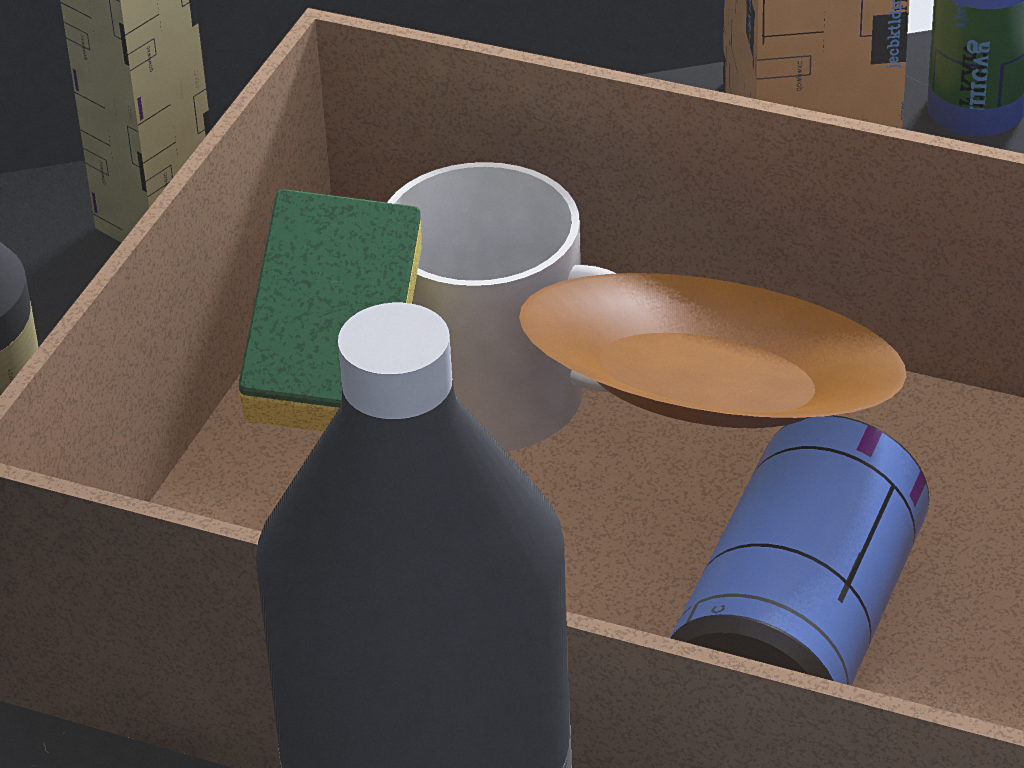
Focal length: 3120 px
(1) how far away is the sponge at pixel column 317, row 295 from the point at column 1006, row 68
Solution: Somewhere around 0.38m.
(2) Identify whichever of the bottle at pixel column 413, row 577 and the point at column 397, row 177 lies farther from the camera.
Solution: My answer is the point at column 397, row 177.
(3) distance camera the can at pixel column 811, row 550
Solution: About 1.12m from the camera.
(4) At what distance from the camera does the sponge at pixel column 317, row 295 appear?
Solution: Depth: 1.17m.
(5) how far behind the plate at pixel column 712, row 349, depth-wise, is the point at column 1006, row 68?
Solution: by 0.20m
